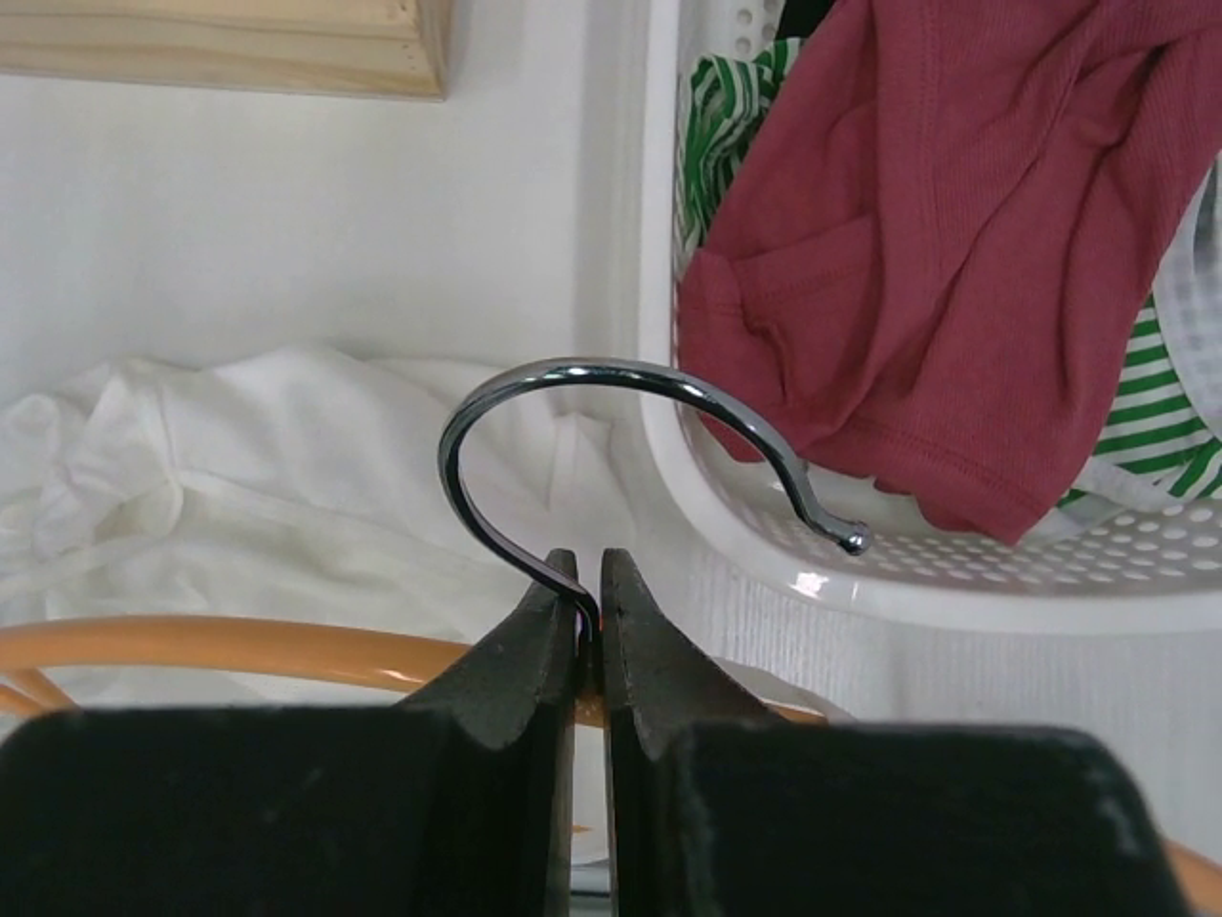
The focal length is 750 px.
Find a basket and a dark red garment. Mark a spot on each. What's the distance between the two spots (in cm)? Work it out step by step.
Basket: at (993, 564), depth ≈ 25.2 cm
Dark red garment: at (917, 268), depth ≈ 24.8 cm
Offset across the image ≈ 10.3 cm
Depth offset = 25.2 − 24.8 = 0.4 cm
Distance = √(offset across the image² + depth offset²) = √(10.3² + 0.4²) = 10.3 cm
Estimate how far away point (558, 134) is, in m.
0.31
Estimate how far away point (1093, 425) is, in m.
0.25
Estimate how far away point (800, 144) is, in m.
0.26
